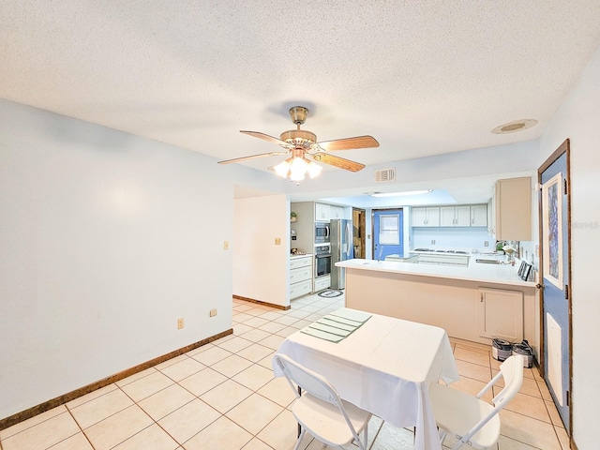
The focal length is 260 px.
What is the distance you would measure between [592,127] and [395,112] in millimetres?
1131

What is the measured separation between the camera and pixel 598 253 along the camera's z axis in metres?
1.34

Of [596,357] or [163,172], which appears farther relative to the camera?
[163,172]

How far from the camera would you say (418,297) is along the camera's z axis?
3537 millimetres

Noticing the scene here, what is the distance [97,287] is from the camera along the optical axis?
2396mm

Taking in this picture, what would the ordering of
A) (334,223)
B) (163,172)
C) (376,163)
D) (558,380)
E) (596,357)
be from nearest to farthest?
1. (596,357)
2. (558,380)
3. (163,172)
4. (376,163)
5. (334,223)

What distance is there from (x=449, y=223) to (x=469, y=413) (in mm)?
5705

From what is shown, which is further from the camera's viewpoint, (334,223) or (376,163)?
(334,223)

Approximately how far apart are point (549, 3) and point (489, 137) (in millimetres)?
1816

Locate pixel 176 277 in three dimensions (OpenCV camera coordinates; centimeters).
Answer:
(-141, 60, 300)

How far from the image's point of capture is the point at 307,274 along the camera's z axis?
549 centimetres

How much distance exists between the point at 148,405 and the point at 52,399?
0.76 meters

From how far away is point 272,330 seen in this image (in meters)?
3.77

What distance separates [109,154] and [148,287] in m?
1.36

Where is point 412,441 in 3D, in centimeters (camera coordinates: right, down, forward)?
(77, 147, 179)

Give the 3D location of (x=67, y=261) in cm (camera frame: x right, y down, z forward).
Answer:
(-196, 30, 222)

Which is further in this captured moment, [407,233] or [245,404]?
[407,233]

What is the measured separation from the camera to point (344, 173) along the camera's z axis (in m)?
3.95

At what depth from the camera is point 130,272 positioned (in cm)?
262

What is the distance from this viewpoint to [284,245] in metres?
4.65

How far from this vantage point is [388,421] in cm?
136

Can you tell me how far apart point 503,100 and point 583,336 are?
1.60 meters

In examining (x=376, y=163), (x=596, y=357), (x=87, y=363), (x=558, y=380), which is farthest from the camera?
(x=376, y=163)
